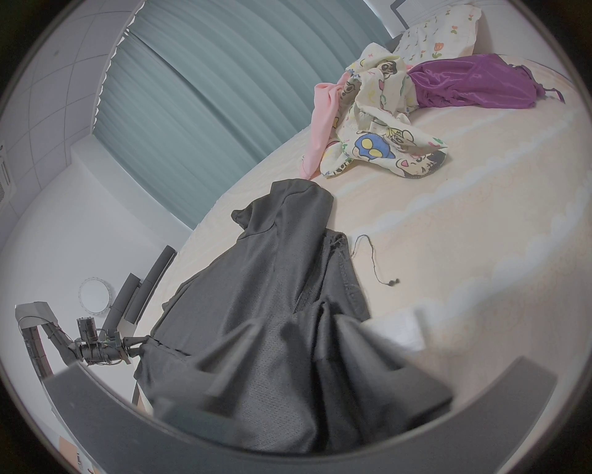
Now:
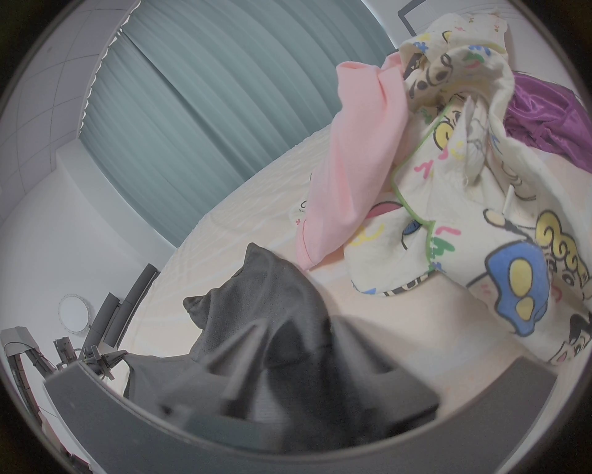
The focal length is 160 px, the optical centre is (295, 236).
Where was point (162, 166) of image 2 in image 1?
[179, 154]
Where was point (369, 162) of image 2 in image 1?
[321, 126]
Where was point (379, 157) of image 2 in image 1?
[325, 124]
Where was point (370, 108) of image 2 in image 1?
[323, 107]
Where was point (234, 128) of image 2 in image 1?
[246, 116]
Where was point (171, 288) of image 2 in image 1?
[205, 239]
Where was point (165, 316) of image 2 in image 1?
[203, 252]
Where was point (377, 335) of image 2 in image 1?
[330, 187]
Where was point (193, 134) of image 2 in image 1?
[208, 123]
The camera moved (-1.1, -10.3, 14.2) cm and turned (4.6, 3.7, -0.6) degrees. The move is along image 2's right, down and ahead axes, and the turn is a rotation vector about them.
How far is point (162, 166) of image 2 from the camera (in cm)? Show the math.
Match in image 1: (179, 154)
Lens distortion: too large to triangulate
Depth by eye: about 127.0 cm
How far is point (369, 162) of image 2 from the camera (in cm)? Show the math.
Match in image 1: (321, 126)
Lens distortion: too large to triangulate
Depth by eye: about 7.0 cm
